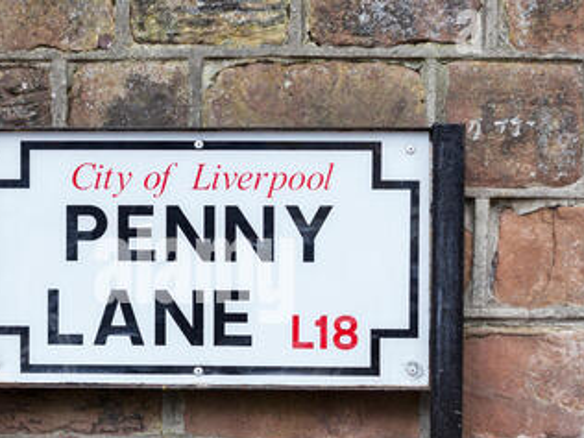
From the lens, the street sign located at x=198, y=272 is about 229 cm away.
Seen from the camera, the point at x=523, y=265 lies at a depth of 232 cm.
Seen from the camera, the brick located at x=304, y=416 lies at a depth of 235 cm.
